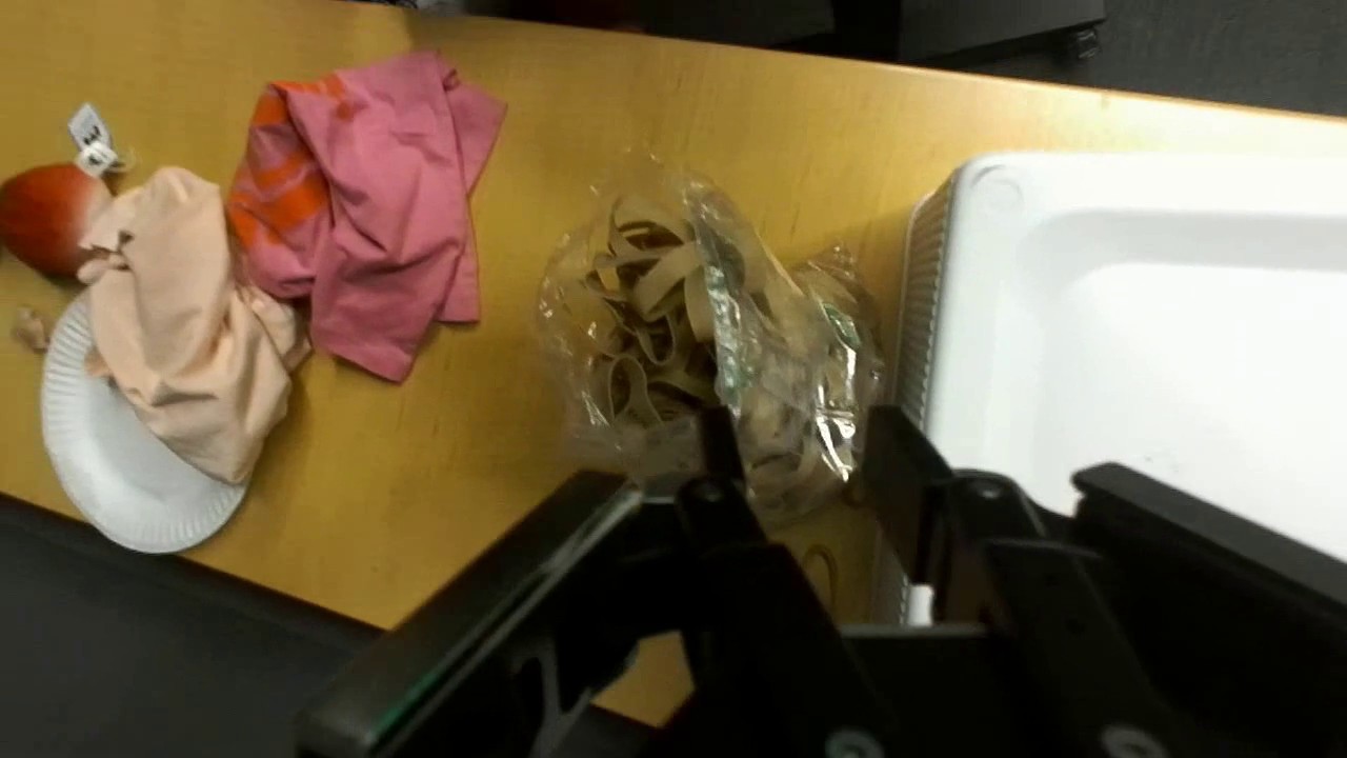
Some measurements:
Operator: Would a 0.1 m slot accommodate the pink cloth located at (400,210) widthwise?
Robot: no
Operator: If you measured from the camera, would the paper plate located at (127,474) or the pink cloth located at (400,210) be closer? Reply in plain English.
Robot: The nearer to the camera, of the paper plate located at (127,474) and the pink cloth located at (400,210), is the pink cloth.
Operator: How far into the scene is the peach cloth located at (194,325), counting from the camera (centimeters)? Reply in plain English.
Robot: The peach cloth located at (194,325) has a depth from the camera of 52.9 cm.
